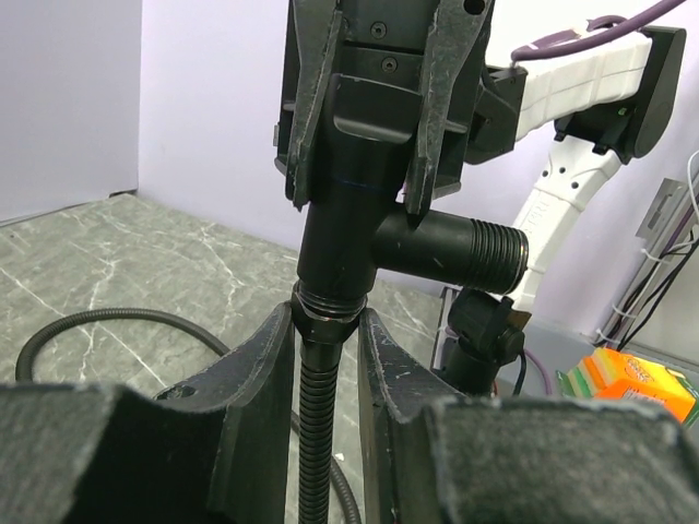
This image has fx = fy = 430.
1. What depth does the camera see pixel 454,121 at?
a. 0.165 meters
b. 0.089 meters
a.
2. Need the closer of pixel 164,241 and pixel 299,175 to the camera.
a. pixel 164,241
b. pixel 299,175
b.
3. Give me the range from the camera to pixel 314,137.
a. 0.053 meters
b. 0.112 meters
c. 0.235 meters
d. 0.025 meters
b.
